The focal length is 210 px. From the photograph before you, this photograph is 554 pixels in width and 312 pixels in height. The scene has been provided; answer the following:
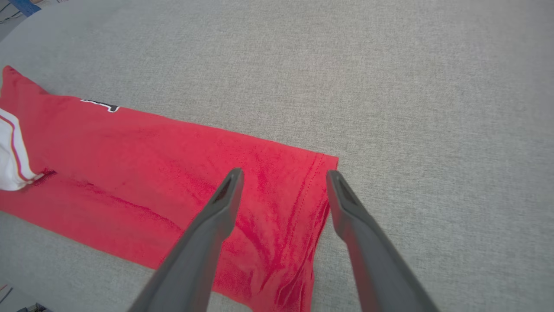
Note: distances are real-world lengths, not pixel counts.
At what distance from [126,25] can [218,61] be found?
18.0cm

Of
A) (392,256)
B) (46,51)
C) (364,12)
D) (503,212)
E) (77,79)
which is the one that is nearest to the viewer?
(392,256)

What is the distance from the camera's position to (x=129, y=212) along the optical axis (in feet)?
0.603

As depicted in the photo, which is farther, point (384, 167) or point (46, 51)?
point (46, 51)

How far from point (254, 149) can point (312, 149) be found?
0.154 ft

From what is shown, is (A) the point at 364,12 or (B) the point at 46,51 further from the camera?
(B) the point at 46,51

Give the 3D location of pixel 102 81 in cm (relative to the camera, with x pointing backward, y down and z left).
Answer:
(-24.7, -8.8, 20.5)

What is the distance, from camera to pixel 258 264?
0.147 m

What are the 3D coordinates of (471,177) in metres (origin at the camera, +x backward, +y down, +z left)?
(-0.149, 0.015, -0.141)

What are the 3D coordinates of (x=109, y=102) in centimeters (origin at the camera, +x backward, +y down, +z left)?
(-23.1, -5.9, 18.3)

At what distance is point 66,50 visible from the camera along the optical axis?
0.971 ft

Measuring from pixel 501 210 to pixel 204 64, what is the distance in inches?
11.01

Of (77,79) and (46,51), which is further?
(46,51)

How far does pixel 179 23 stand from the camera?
26.4cm

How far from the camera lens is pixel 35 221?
7.77 inches

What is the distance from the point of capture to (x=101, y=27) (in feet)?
0.986

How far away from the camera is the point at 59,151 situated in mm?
201

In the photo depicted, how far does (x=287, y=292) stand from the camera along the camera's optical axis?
13.9 cm

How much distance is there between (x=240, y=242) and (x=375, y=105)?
154 millimetres

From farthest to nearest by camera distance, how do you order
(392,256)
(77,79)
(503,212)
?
(77,79)
(503,212)
(392,256)

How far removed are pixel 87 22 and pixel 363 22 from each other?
40.6 cm

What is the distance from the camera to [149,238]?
175 mm

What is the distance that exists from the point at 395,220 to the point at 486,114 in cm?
11.6
